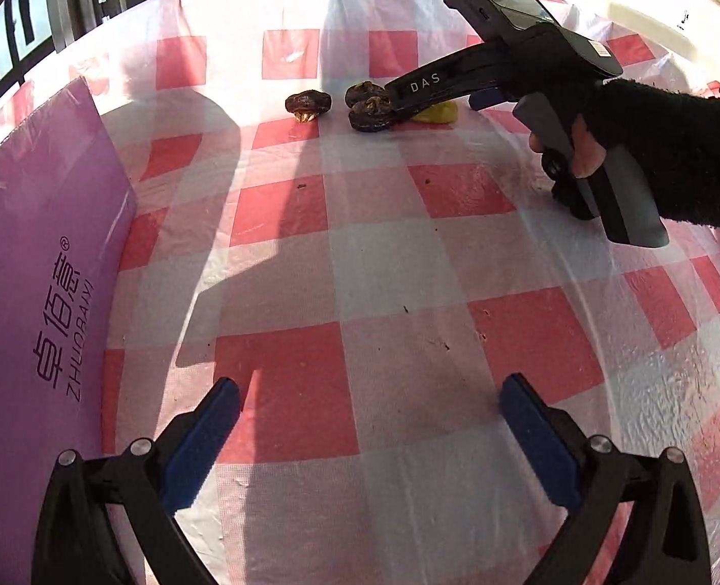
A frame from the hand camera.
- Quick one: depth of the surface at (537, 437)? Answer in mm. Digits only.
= 77
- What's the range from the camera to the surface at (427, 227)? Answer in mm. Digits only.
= 163
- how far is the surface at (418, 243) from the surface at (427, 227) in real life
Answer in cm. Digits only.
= 1.3
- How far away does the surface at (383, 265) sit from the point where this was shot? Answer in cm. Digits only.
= 14.8
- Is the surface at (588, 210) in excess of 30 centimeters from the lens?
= No
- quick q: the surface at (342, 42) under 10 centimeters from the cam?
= No
